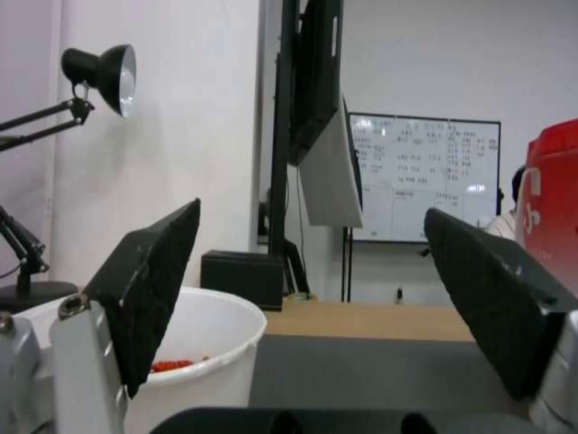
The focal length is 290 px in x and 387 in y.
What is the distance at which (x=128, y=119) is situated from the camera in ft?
2.738

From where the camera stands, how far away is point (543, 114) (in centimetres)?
295.7

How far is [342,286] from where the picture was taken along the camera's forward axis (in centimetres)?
270.3

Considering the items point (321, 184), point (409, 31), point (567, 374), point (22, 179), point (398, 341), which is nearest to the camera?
point (567, 374)

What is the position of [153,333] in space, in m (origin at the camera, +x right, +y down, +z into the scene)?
(-0.044, 0.028, 0.097)

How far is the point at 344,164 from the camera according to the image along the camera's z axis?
182.6cm

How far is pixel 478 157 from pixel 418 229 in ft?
2.736

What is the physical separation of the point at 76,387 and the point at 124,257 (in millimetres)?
35

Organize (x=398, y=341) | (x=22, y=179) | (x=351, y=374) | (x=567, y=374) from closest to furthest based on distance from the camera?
(x=567, y=374) < (x=351, y=374) < (x=398, y=341) < (x=22, y=179)

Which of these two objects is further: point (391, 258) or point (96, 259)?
point (391, 258)

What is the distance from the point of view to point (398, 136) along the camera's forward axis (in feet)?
9.382

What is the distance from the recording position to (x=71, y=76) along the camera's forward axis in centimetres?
65.8

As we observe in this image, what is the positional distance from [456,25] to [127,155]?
3185 mm

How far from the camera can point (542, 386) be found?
0.251ft

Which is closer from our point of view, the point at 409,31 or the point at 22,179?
the point at 22,179

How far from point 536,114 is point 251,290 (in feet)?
11.728

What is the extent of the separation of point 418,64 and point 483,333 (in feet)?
10.753

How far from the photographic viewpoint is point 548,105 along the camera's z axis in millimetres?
2957

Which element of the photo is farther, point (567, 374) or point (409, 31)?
point (409, 31)

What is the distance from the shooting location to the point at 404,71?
2886 millimetres

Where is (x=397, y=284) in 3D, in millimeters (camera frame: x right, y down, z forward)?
(1155, 507, 3060)

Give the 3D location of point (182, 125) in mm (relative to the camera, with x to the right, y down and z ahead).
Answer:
(-303, -204, 845)

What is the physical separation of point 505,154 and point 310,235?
81.90 inches
